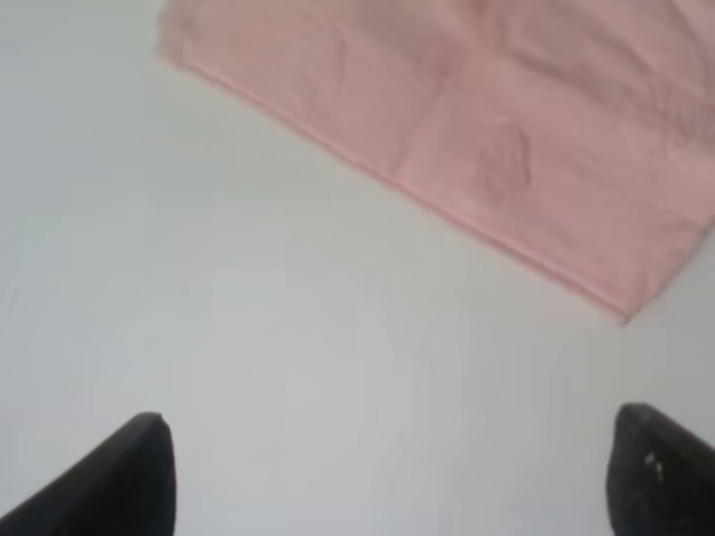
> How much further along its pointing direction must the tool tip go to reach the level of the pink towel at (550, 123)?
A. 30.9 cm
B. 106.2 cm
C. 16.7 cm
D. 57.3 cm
C
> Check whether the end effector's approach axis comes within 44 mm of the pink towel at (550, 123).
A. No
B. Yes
A
